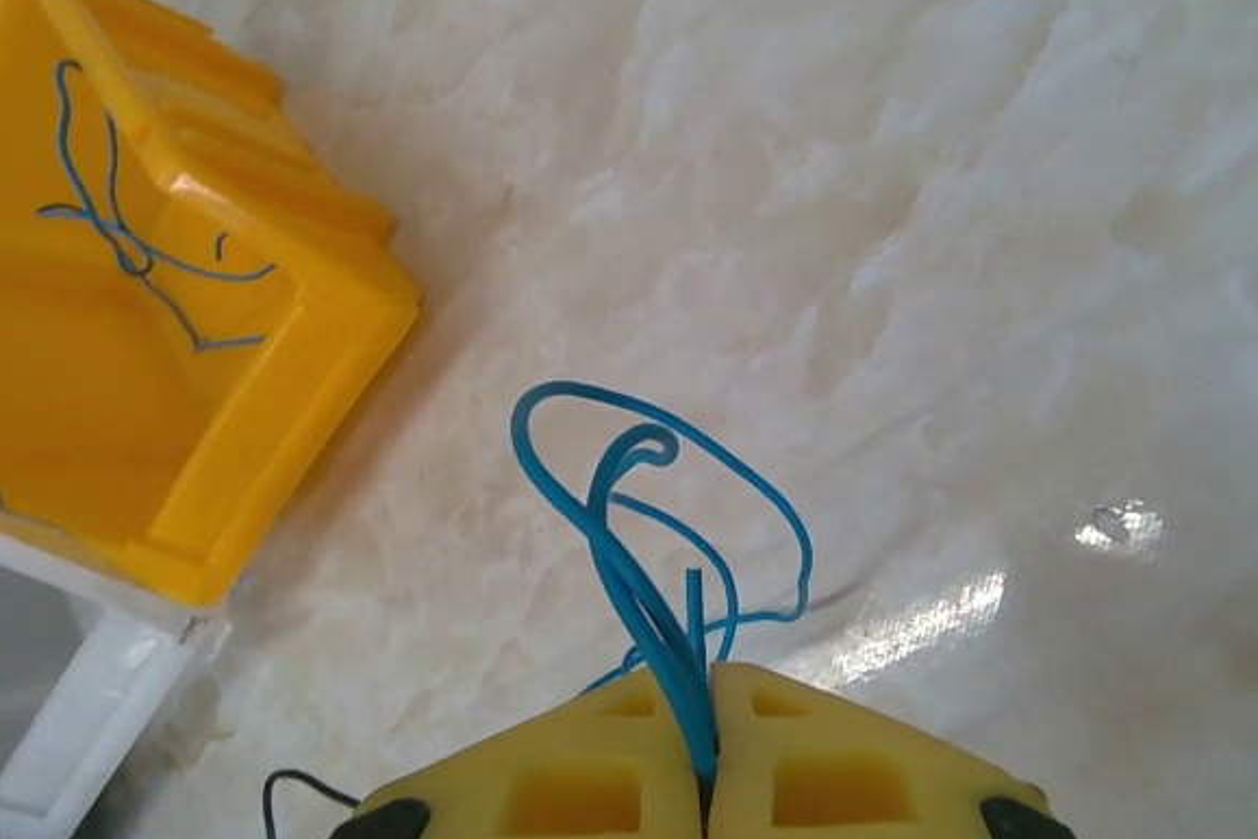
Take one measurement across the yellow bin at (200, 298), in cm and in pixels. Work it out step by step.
True size ≈ 18.7 cm
Edge pixels: (207, 29), (207, 603)
Size in pixels = 603 - 29 = 574 px
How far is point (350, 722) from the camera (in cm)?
26.2
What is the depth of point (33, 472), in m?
0.243
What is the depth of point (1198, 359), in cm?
15.7
